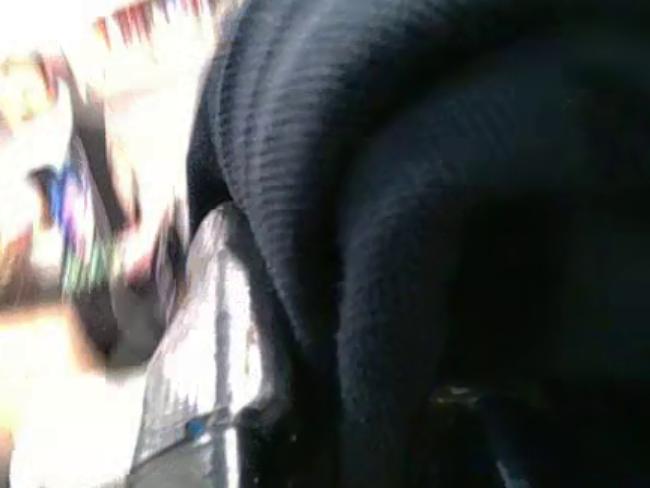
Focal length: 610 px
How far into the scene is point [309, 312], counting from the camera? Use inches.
2.4 inches from the camera.

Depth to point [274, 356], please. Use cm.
6.0 centimeters.

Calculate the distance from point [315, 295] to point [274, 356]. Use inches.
Estimated: 0.3 inches.

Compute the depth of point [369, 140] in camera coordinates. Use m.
Roughly 0.055 meters.

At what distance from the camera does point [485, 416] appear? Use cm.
I'd say 6.2 centimeters.

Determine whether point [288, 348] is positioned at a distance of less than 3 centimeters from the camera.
no

